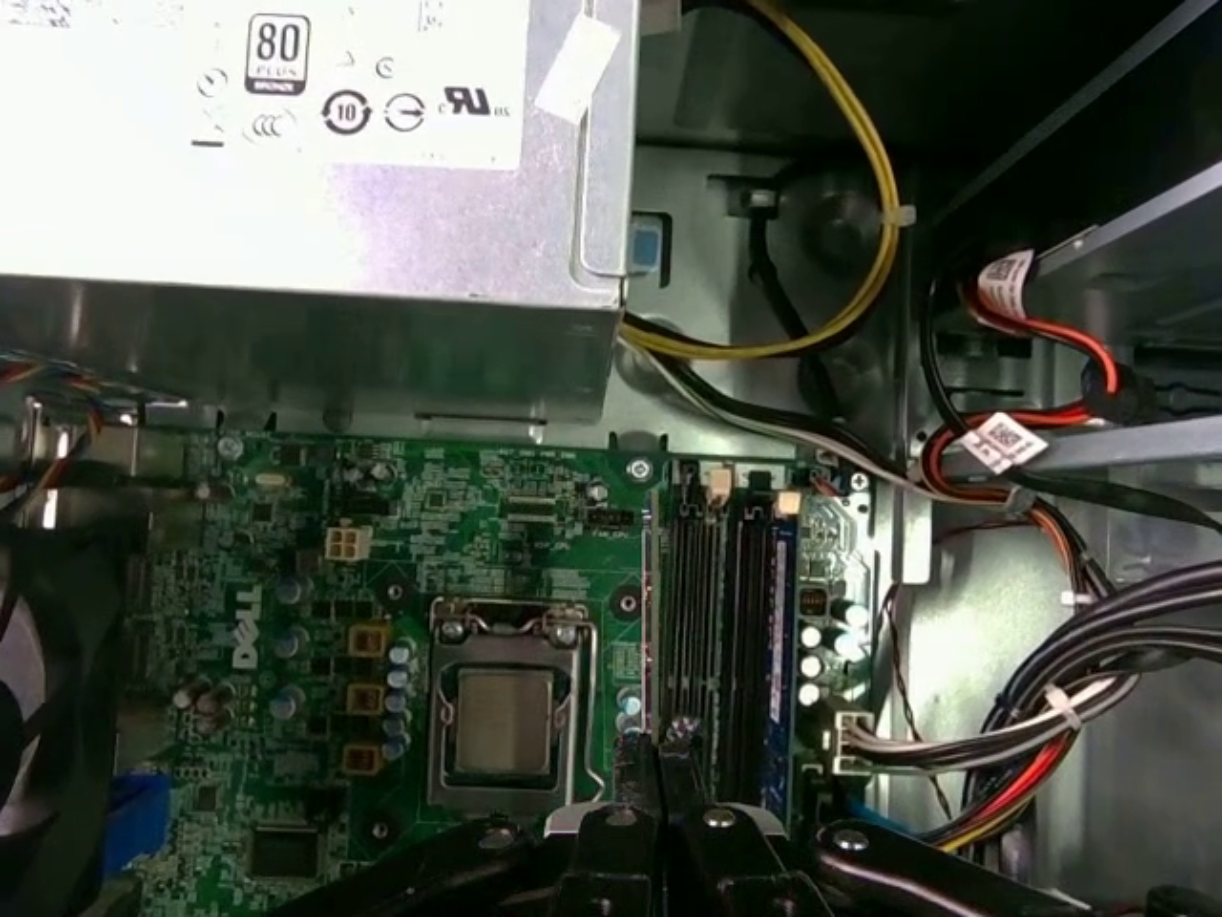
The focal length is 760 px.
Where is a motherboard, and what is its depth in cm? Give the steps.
Location: (405, 639)
Edges: (135, 676), (866, 656)
Size in pixels = sqrt((866 - 135)^2 + (676 - 656)^2) = 731 px
True size: about 23.3 cm
Distance = focal length * true size / size in pixels = 760 * 23.3 / 731 = 24.2 cm
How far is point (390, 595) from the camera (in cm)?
24.2
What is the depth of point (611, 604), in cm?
24.5
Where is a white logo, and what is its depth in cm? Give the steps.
Location: (252, 597)
Edges: (243, 670), (249, 590)
Size in pixels = sqrt((249 - 243)^2 + (670 - 590)^2) = 80 px
True size: about 2.5 cm
Distance = focal length * true size / size in pixels = 760 * 2.5 / 80 = 23.8 cm
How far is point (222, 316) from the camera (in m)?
0.122
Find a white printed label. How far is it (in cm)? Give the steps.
Location: (363, 81)
Edges: (189, 85), (524, 85)
Size in pixels = 524 - 189 = 335 px
True size: about 4.7 cm
Distance = focal length * true size / size in pixels = 760 * 4.7 / 335 = 10.7 cm
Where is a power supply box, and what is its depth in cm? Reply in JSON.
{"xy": [308, 205], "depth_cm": 10.6}
